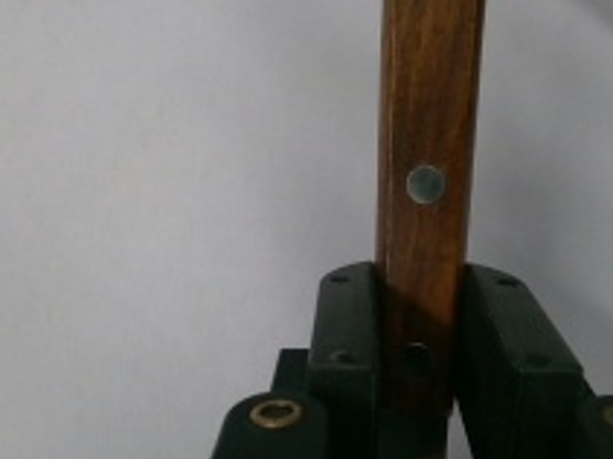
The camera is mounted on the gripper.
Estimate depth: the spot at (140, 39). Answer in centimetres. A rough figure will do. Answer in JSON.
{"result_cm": 16}
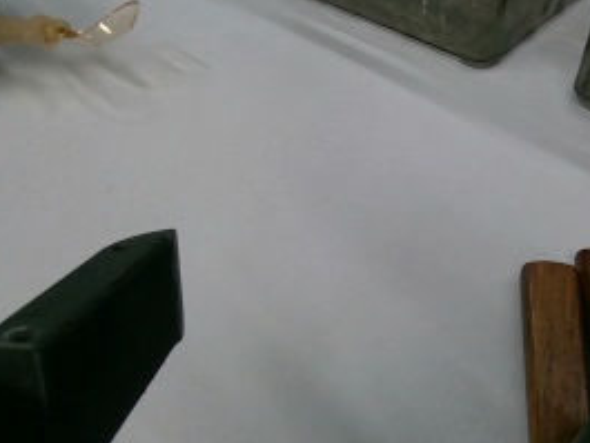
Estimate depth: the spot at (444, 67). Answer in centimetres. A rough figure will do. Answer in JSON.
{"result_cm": 21}
